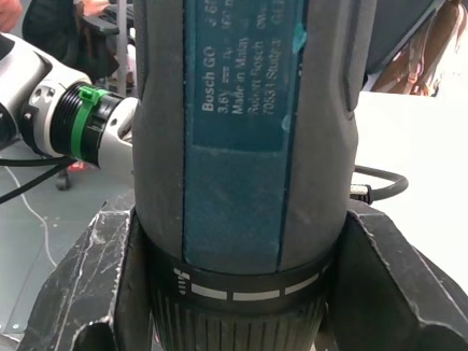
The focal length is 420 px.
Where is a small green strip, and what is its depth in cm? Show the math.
Location: (90, 96)
Endpoints: (71, 149), (95, 88)
Size in pixels = sqrt((95 - 71)^2 + (149 - 88)^2) = 66 px
True size ≈ 4.4 cm
Depth = focal length * true size / size in pixels = 420 * 4.4 / 66 = 28.0 cm
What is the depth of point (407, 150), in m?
0.462
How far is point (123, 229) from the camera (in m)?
0.069
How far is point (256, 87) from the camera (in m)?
0.059
